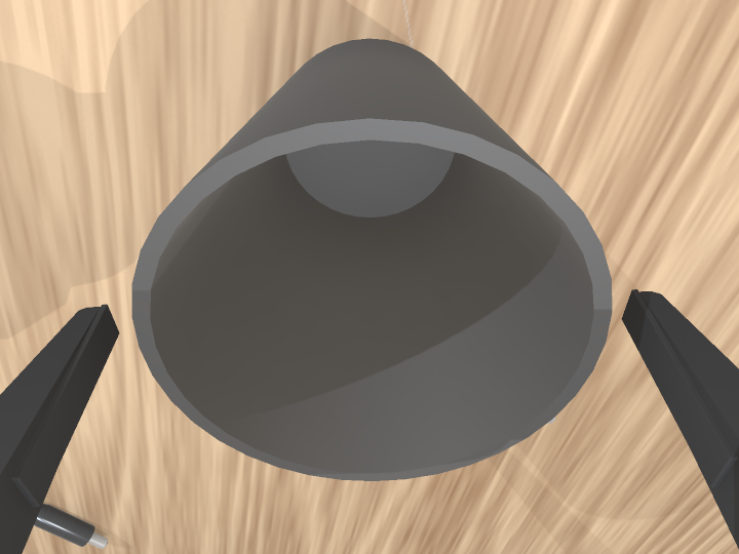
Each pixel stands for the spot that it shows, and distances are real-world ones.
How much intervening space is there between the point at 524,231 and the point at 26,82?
14.5 centimetres

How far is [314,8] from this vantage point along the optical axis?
0.150 metres

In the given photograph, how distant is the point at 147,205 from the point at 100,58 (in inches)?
1.84

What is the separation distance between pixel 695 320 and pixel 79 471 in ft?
0.923

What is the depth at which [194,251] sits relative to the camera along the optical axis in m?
0.110

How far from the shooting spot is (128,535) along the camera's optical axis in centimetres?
30.8

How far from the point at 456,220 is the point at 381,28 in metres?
0.056

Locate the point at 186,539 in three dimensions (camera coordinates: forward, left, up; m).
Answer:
(0.310, 0.101, -0.144)

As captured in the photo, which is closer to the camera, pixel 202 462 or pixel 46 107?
pixel 46 107

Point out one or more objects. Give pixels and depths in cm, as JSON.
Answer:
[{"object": "plug", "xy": [68, 527], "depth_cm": 28.7}, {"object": "cup", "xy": [372, 278], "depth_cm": 16.4}]

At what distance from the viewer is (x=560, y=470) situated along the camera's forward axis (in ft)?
0.897

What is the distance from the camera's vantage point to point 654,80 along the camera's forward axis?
6.36 inches

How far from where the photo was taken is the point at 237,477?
276 millimetres

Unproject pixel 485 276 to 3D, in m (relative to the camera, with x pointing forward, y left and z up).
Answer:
(0.140, -0.029, 0.000)

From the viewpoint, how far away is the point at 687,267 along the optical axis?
0.660 ft

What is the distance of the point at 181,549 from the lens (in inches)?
12.47

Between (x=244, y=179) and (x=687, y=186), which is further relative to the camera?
(x=687, y=186)

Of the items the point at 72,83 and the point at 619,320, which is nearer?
the point at 72,83
